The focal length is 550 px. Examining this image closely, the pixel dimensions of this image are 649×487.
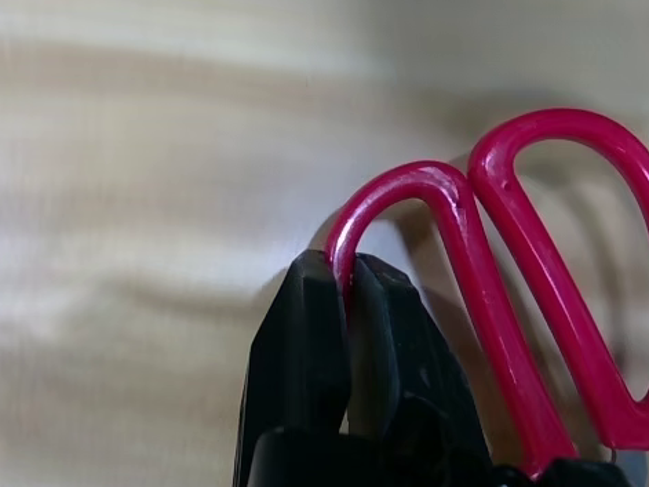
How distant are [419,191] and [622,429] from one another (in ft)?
0.211

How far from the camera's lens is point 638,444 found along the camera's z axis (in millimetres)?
114

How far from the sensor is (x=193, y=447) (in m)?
0.122

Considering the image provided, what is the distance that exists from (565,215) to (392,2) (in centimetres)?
7.2

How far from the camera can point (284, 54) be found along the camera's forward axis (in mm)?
141

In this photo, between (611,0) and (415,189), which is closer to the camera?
(415,189)

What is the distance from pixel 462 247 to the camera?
0.115 meters

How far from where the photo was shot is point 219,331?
0.417 ft

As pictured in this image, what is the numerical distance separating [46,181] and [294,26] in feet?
0.243

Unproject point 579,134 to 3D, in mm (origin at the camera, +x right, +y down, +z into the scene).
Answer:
(56, -24, 122)

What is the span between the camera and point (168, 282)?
0.420 feet

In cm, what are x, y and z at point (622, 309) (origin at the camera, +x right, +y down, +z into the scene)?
(7.6, 1.7, 14.1)

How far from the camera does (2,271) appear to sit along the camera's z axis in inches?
4.93

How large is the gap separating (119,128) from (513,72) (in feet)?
0.339

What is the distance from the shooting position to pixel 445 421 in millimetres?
76

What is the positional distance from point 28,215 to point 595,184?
0.141 metres

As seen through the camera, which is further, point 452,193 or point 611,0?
point 611,0

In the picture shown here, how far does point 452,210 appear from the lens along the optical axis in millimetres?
115

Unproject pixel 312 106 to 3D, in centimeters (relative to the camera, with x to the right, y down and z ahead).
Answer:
(-0.4, -3.5, 13.9)

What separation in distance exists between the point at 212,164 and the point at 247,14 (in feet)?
0.138
